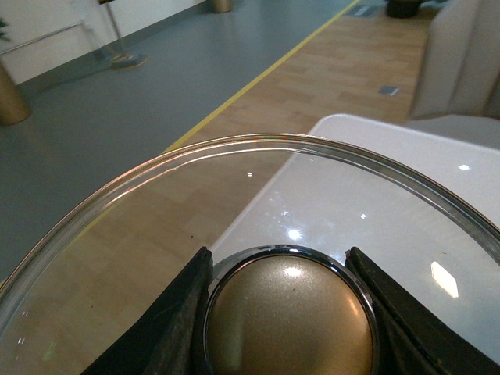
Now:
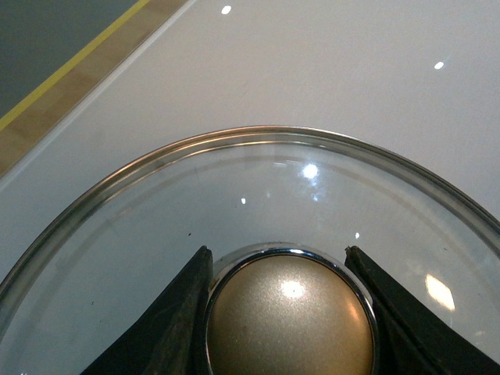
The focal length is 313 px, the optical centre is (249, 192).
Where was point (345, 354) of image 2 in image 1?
moved
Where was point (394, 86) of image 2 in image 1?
hidden
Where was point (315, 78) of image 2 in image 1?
hidden
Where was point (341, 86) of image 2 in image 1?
hidden
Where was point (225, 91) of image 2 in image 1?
hidden
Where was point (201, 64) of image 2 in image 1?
hidden
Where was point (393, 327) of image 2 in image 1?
on the gripper
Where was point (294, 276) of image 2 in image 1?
moved
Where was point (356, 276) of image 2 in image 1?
on the gripper
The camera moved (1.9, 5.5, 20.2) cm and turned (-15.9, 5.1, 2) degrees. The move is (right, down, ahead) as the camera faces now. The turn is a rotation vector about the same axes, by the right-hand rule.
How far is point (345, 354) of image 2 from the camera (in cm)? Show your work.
Match in image 1: it moved, so can't triangulate
Depth ≈ 7.0 cm
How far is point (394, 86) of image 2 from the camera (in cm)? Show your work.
Match in image 1: hidden, so can't triangulate
Depth ≈ 22.7 cm
